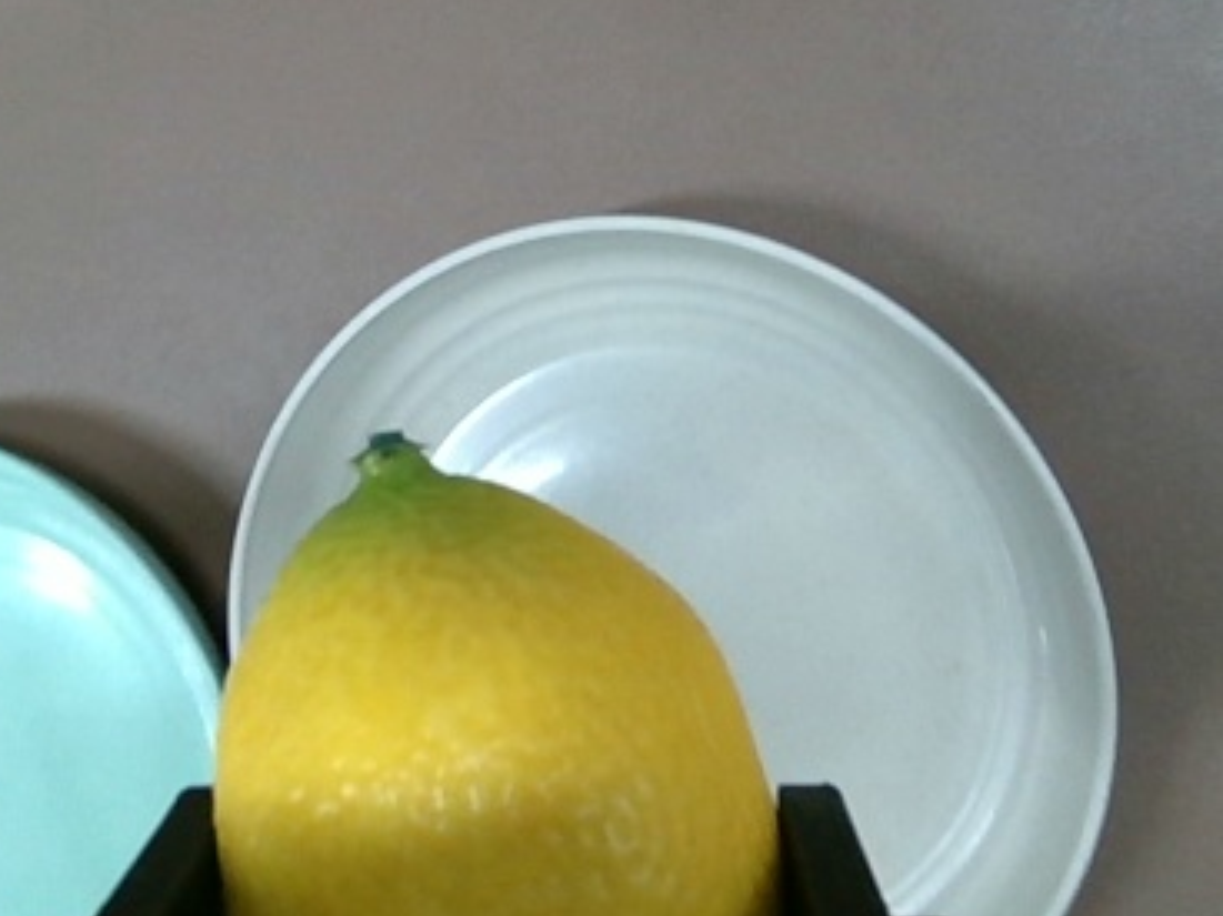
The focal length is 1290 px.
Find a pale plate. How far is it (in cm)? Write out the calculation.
Pixel: (698, 388)
Edges: (314, 367), (1114, 690)
Apparent span = sqrt((1114 - 314)^2 + (690 - 367)^2) = 863 px
Physical span ≈ 18.3 cm
Distance from the camera = focal length * physical span / apparent span = 1290 * 18.3 / 863 = 27.4 cm
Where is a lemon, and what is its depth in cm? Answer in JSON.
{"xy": [498, 807], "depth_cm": 12.3}
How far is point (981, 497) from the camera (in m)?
0.264
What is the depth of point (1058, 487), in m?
0.274
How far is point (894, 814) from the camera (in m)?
0.280
